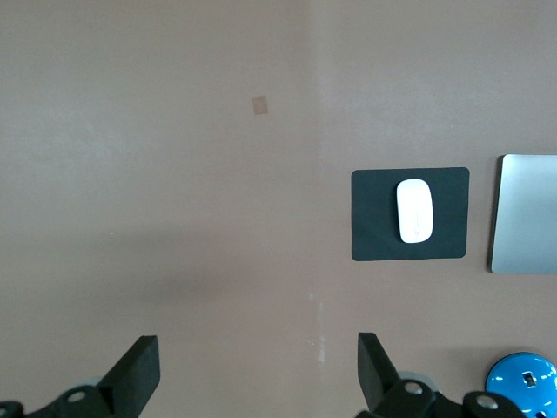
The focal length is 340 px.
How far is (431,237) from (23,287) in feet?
2.464

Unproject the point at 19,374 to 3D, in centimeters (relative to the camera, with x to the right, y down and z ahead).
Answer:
(-50.1, 30.9, 64.2)

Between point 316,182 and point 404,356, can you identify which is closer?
point 316,182

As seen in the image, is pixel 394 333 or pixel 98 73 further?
pixel 394 333

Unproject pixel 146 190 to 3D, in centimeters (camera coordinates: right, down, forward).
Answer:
(-23.7, -4.0, 59.1)

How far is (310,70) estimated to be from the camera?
56.2 cm

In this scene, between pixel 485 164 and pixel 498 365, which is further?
pixel 498 365

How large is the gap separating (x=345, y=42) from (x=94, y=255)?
0.575 meters

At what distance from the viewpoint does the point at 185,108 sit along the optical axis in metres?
0.571

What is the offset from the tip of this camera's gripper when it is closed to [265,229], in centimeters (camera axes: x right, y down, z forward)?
(-1.7, -3.3, 43.8)

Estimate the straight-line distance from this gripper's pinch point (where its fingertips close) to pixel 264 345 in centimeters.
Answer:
50.5

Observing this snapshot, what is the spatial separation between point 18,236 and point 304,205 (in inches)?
20.38

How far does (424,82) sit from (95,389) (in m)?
0.615

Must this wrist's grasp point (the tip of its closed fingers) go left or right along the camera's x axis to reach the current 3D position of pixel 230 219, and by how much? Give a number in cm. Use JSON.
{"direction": "left", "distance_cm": 8.0}

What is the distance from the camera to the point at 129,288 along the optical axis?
618 millimetres

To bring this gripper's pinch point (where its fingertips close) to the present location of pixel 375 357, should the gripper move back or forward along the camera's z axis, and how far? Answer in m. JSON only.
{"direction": "back", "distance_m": 0.039}

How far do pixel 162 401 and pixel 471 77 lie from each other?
0.817 metres

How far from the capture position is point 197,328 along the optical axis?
629 mm

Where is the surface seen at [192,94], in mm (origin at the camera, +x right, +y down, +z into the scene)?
(-149, -200, 568)

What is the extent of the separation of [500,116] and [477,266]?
0.872 ft

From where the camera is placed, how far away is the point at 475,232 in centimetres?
60.2

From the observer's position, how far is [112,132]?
22.73 inches

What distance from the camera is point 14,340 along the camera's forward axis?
63.3 cm

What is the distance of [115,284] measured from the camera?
2.022ft

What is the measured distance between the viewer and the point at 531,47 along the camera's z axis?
556 mm
